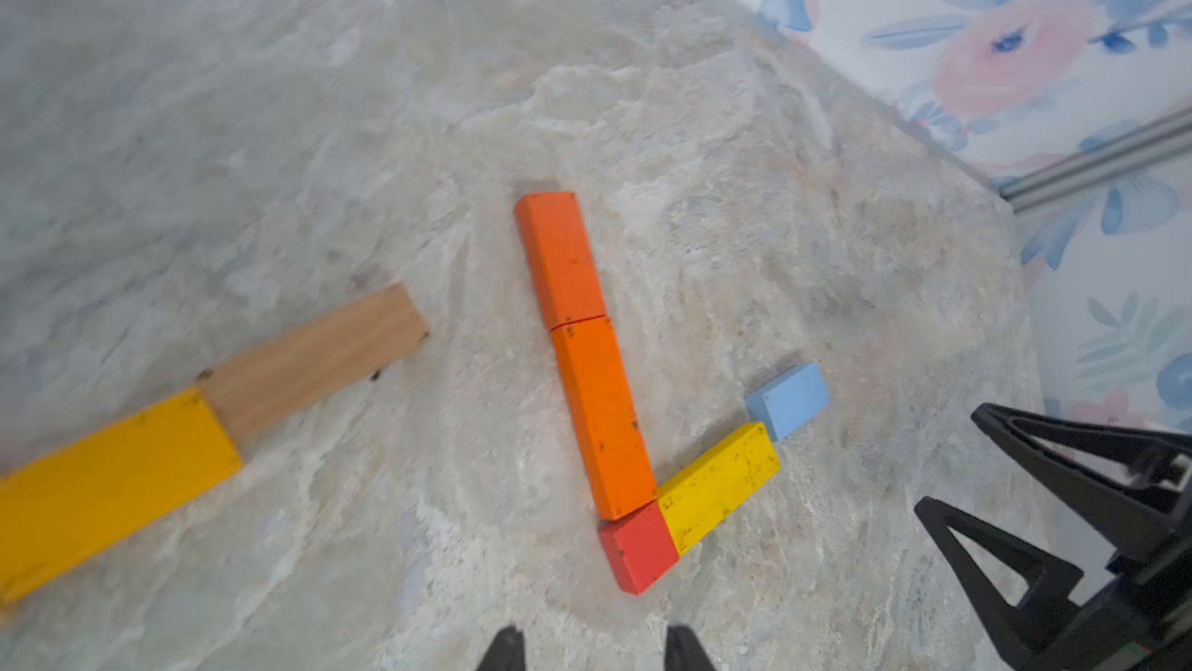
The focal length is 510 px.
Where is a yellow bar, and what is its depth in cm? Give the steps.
Position in the image: (53, 513)
Edges: (69, 447), (120, 540)
Apparent span = sqrt((120 - 69)^2 + (540 - 447)^2) = 106 px
Real span ≈ 2.9 cm
Distance = focal length * real span / apparent span = 510 * 2.9 / 106 = 14.0 cm
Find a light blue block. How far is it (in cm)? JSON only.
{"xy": [793, 396], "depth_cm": 31.8}
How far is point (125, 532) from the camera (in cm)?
14.9
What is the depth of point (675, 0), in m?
0.344
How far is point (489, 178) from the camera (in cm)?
24.8
